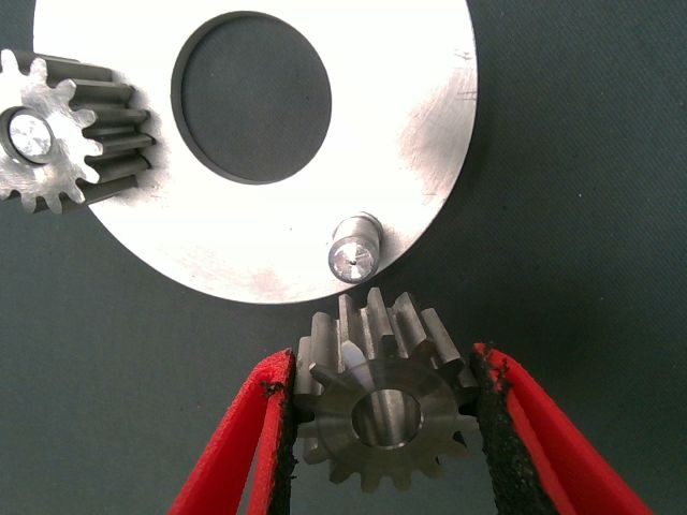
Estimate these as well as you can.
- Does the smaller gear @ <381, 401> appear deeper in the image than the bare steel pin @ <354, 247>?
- no
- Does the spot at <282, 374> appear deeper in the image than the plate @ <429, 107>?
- no
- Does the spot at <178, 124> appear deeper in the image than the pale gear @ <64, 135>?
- yes
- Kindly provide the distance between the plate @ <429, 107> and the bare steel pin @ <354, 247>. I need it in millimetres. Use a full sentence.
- The 3D distance between the plate @ <429, 107> and the bare steel pin @ <354, 247> comes to 49 millimetres.
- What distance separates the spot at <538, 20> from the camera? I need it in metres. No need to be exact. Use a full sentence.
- The depth of the spot at <538, 20> is 0.12 metres.
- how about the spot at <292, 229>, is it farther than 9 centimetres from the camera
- yes
